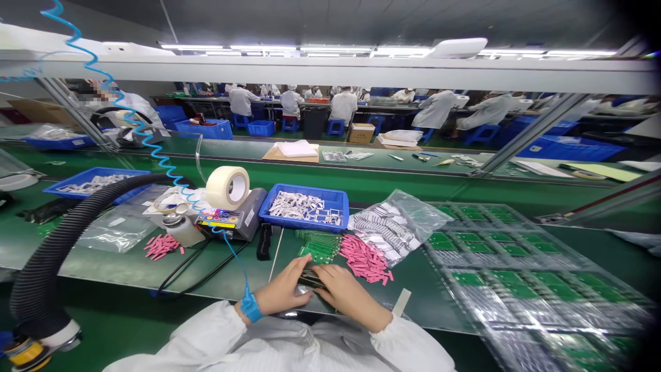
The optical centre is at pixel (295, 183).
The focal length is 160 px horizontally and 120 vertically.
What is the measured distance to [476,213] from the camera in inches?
21.79

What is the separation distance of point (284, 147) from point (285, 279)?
0.911m

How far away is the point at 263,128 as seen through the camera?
3600 mm

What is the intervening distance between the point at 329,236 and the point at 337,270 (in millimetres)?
117

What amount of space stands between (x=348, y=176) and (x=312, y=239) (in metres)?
0.809

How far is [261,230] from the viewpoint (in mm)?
467

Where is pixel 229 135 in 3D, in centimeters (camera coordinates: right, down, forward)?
(-95.5, -92.5, 235.1)

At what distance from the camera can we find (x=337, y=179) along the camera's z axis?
48.20 inches

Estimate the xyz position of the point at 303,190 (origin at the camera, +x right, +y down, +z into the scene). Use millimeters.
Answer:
(32, 31, 576)

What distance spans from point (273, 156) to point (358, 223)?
26.39 inches

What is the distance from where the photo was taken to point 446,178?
933 millimetres

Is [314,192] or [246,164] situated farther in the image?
[246,164]

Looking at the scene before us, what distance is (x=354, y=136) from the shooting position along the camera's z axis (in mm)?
3195

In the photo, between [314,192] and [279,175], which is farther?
[279,175]

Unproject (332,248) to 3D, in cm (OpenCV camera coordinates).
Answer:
(9.8, 22.7, 42.4)

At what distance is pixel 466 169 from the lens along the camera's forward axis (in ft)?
2.984

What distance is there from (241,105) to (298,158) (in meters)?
3.364

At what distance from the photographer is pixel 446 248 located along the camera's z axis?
438mm

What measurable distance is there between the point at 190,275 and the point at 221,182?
325mm

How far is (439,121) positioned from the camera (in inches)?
127.45
